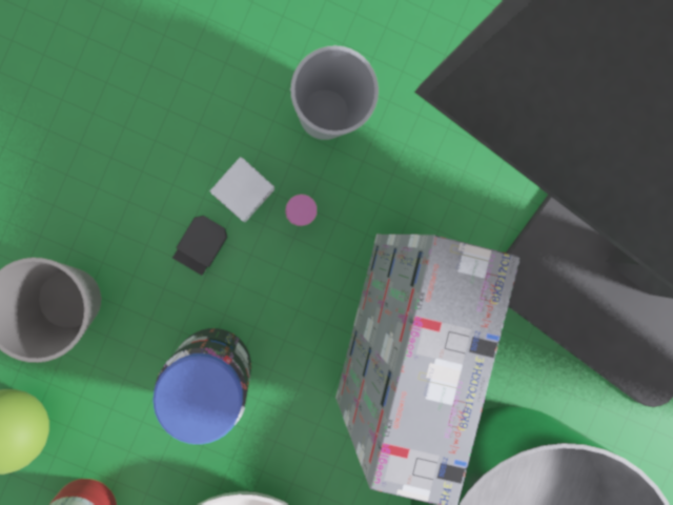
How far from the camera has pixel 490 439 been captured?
53.0 cm

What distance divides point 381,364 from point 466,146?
0.26 meters

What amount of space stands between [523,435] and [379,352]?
165 mm

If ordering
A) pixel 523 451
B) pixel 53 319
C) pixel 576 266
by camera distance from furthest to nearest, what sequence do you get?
pixel 576 266 → pixel 53 319 → pixel 523 451

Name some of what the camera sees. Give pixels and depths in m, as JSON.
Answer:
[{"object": "monitor", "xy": [626, 166], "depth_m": 0.372}, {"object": "cylinder", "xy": [301, 209], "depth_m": 0.544}, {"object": "jar", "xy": [203, 386], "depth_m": 0.447}, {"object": "cup", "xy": [39, 308], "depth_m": 0.546}]

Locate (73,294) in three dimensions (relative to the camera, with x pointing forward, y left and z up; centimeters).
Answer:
(55.1, 24.8, -3.9)

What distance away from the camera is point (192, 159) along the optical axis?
1.846 ft

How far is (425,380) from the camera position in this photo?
1.240 feet

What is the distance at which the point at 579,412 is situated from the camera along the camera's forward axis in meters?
0.61

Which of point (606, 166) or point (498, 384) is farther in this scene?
point (498, 384)

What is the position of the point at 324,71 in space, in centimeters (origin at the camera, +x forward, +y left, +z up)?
(52.2, 1.1, 15.8)

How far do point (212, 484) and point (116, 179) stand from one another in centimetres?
30.7

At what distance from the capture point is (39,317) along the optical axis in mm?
540

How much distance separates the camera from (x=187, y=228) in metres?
0.56

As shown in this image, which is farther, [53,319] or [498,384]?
[498,384]

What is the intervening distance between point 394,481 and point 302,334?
0.22 meters

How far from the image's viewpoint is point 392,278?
18.24 inches

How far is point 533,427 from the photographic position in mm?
533
